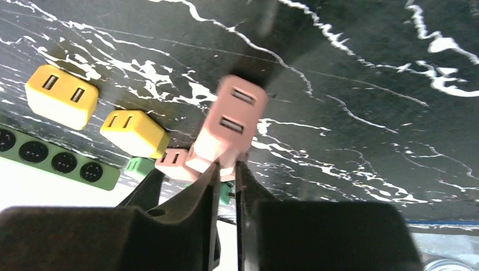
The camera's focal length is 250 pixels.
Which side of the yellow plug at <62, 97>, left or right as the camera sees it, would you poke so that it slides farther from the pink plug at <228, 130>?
Right.
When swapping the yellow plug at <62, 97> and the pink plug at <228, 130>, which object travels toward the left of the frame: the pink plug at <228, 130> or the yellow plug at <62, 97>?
The pink plug.
